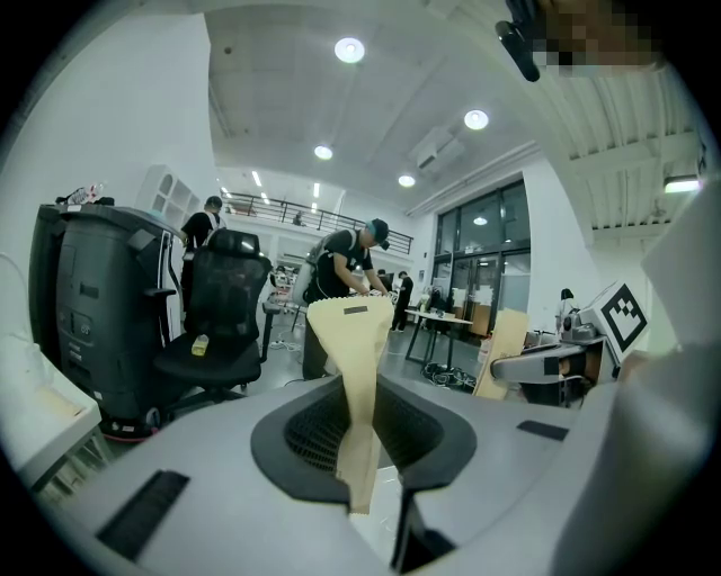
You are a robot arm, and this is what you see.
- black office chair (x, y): 225,305
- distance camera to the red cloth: not visible
